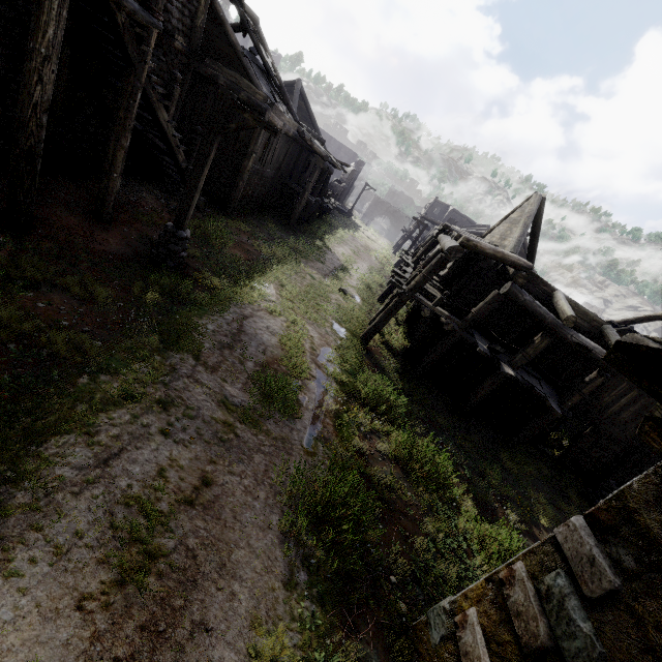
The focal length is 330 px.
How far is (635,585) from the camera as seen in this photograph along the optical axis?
2.88 meters

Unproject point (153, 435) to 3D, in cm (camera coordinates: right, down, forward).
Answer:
(-264, 156, 492)

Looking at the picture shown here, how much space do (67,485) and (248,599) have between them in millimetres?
2487

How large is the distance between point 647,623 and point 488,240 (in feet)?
62.1

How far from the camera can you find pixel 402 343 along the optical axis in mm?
16172

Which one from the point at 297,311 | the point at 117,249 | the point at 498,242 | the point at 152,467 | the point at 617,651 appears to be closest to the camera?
the point at 617,651

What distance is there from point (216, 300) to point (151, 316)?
202 centimetres

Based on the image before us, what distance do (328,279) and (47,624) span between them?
49.9 ft

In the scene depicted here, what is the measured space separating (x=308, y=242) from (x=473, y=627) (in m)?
20.3

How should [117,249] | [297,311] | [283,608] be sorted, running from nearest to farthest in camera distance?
[283,608] < [117,249] < [297,311]

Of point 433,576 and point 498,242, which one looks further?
point 498,242

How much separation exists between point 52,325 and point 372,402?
7.54 m

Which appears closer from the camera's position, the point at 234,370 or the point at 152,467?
the point at 152,467

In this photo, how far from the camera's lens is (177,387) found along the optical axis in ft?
19.5

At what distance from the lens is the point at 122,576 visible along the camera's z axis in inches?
135

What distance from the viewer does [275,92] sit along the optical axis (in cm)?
1778

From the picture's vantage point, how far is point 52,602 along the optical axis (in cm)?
301

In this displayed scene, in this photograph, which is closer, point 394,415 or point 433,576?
point 433,576

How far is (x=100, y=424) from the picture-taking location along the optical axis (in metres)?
4.62

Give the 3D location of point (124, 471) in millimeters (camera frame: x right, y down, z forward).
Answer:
(-2679, 1819, 4297)

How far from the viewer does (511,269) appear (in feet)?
39.2

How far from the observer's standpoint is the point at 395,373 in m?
12.6

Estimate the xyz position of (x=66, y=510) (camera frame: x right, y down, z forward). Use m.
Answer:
(-2.91, 1.97, 3.64)
